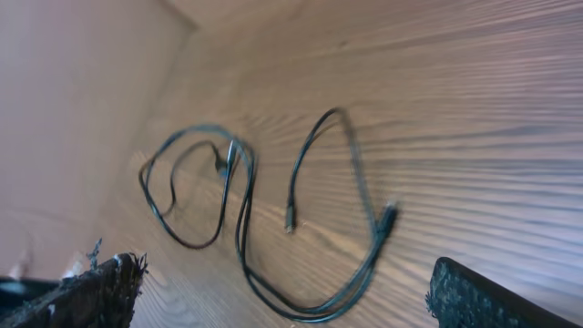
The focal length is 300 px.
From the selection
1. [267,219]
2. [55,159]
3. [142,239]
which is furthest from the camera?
[55,159]

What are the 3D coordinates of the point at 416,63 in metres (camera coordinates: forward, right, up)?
(0.291, 0.126, 0.098)

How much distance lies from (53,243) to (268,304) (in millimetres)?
714

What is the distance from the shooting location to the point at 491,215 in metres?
0.201

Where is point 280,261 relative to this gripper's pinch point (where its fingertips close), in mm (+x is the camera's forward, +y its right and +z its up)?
(215, -9, -69)

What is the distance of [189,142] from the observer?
0.569 m

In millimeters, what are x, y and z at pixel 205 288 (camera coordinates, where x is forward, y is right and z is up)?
(374, -106, -160)

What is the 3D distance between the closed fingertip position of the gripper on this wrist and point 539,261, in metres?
0.174

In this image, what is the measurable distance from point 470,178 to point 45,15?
0.884 metres

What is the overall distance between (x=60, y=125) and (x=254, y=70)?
1.761 feet

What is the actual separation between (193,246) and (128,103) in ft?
1.834

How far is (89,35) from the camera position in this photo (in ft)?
2.364

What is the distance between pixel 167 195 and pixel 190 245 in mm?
154

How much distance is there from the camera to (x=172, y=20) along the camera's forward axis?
844 millimetres

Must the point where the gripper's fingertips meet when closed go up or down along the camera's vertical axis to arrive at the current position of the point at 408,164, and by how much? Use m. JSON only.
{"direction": "up", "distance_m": 0.033}

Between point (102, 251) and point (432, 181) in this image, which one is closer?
point (432, 181)

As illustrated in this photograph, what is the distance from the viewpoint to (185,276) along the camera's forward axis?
1.353 ft

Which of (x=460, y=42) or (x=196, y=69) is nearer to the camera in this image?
(x=460, y=42)

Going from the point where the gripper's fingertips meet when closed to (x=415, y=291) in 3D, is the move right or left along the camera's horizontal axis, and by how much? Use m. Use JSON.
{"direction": "right", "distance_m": 0.093}

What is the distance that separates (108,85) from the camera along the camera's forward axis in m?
0.766

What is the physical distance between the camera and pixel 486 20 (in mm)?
258

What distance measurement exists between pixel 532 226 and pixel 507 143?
0.060 meters

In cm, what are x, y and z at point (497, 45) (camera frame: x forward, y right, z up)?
(24.4, 17.4, 9.8)

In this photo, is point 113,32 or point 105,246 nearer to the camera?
point 105,246

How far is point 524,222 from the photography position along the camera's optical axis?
188mm

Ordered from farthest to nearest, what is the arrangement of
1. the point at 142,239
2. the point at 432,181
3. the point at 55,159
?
the point at 55,159, the point at 142,239, the point at 432,181

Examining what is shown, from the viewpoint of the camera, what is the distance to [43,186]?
70.2 centimetres
